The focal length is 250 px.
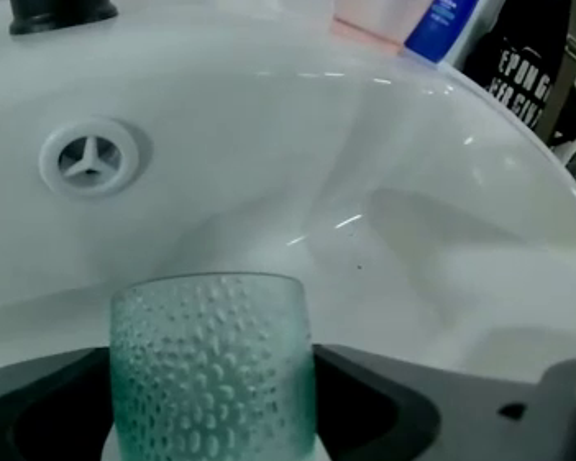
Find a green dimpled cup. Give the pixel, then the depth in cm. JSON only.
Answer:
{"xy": [210, 435], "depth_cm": 6.5}

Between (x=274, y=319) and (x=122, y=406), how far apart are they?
0.068 metres

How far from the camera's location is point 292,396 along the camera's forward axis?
85mm

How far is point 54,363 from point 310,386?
10.2cm

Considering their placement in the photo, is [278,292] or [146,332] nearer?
[146,332]

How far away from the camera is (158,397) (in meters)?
0.066

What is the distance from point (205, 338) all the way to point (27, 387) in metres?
0.062

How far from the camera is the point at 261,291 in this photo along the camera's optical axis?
0.092 m

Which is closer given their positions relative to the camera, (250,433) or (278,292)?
(250,433)

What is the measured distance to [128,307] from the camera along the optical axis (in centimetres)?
8.0

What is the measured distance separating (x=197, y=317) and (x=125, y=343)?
33mm

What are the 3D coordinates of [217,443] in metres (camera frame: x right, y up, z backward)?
(-0.018, -0.071, -0.065)

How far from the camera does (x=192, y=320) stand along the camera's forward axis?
77 millimetres

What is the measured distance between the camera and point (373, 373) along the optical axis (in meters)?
0.085

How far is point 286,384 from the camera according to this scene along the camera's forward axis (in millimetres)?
85

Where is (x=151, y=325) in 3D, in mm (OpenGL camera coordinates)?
(-47, -35, -76)

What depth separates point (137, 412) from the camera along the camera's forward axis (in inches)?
2.55

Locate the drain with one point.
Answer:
[94, 156]
